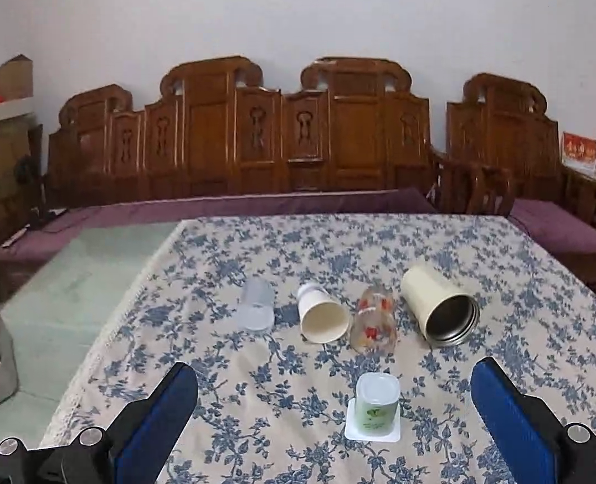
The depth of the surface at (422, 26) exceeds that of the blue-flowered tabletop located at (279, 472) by 106.9cm.
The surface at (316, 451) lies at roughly 31.4cm from the camera.
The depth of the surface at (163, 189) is 160.3cm.
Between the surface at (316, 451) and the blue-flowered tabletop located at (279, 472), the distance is 4.6cm.
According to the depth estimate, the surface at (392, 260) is 70.7cm from the camera.
